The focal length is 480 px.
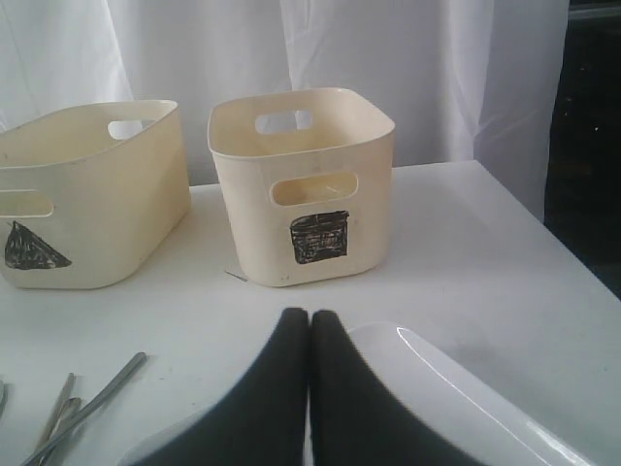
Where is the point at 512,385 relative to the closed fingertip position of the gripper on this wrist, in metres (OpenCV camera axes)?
(0.146, 0.091, 0.224)

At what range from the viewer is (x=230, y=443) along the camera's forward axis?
65 millimetres

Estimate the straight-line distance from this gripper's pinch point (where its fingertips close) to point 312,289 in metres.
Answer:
0.36

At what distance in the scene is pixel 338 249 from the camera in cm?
46.6

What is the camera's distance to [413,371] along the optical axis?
1.190ft

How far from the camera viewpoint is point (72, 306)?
19.73 inches

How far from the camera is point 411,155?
2.632 ft

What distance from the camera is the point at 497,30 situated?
67.9cm

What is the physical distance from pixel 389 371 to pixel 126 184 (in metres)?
0.31

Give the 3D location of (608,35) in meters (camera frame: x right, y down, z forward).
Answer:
(0.675, -0.400, 1.086)

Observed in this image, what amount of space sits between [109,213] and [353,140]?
0.29 meters

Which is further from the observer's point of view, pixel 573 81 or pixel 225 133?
pixel 573 81

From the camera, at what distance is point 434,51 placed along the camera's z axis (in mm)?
718

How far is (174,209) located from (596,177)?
43.53 inches

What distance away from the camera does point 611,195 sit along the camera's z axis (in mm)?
1253

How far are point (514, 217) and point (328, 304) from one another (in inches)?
10.29

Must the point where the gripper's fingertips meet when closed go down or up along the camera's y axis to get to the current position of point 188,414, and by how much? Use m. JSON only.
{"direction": "down", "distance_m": 0.115}

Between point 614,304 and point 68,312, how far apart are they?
511mm

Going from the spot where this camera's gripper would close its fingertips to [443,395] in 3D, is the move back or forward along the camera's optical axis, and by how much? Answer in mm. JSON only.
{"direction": "forward", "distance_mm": 220}

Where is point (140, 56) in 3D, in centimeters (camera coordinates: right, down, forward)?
(-25.0, -23.2, 71.4)

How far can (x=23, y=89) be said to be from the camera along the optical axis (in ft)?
2.42

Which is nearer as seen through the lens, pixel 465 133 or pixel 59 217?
pixel 59 217

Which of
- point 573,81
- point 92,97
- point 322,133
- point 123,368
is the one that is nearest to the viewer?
point 123,368

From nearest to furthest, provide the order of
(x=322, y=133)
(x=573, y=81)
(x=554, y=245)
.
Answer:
1. (x=554, y=245)
2. (x=322, y=133)
3. (x=573, y=81)

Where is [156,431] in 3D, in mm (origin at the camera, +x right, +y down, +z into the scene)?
(-108, 155, 343)

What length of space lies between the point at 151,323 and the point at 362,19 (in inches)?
19.82
